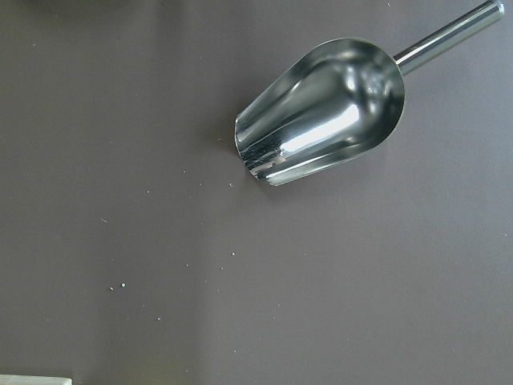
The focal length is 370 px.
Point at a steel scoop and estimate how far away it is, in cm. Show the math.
Pixel: (335, 104)
Edges: (336, 39), (400, 116)
Apparent size = sqrt((400 - 336)**2 + (116 - 39)**2) = 100 px
True size ~ 8.1 cm
Distance = focal length * true size / apparent size = 370 * 8.1 / 100 = 30.0 cm
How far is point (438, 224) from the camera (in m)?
0.336
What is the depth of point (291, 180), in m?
0.322
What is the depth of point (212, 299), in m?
0.331
